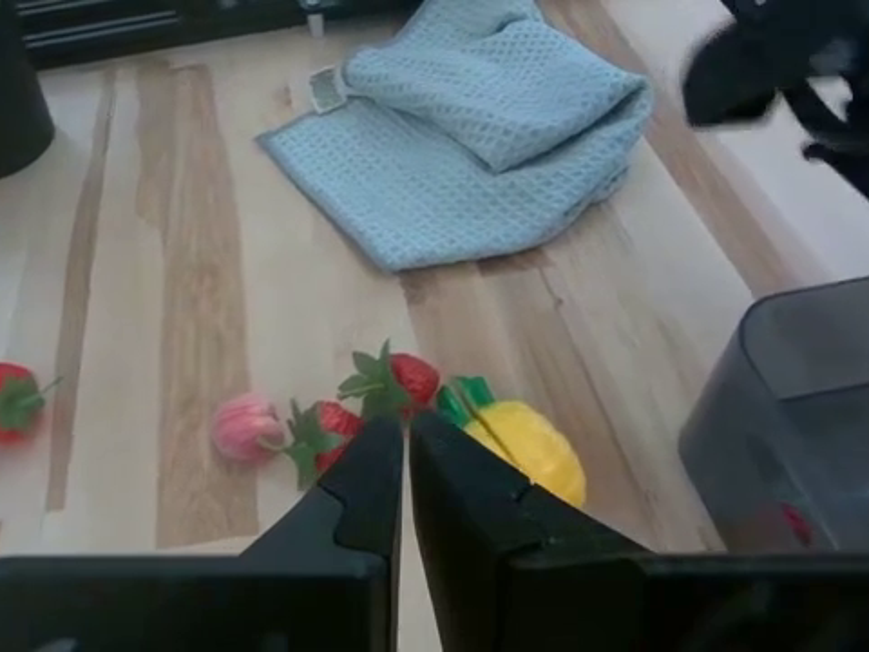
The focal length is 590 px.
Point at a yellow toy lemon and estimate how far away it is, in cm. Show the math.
Location: (504, 424)
Opposite edges: (447, 384), (585, 481)
Size in pixels = sqrt((585 - 447)^2 + (481 - 384)^2) = 169 px
Real size: about 6.8 cm
Distance from the camera = focal length * real size / size in pixels = 590 * 6.8 / 169 = 23.7 cm
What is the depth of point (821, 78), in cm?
13.1
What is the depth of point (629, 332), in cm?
29.6
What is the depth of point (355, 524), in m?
0.064
